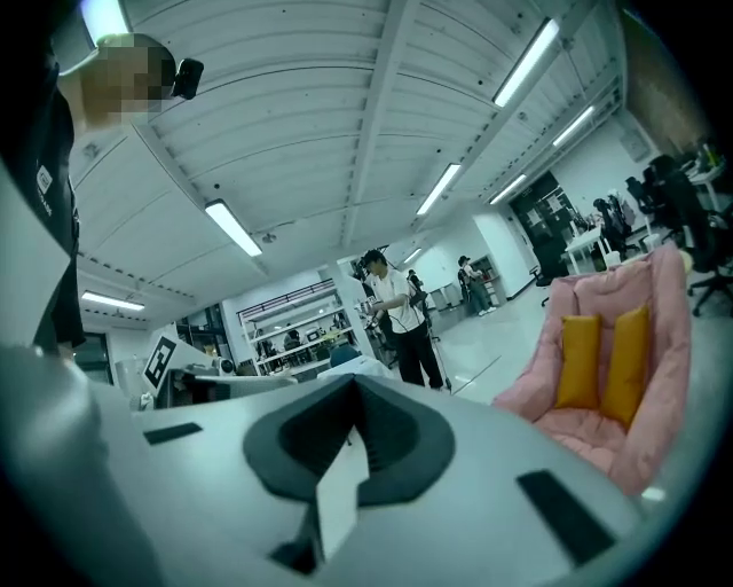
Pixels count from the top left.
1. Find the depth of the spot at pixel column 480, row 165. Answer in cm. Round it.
It's 271 cm away.
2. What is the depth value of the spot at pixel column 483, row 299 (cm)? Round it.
Somewhere near 381 cm.
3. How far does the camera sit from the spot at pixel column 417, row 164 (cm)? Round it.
It's roughly 233 cm from the lens.
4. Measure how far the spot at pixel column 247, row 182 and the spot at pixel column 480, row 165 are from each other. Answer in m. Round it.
Best guess: 4.24 m.
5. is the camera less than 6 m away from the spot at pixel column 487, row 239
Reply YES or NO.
YES
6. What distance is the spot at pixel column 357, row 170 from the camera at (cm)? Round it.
203 cm from the camera.
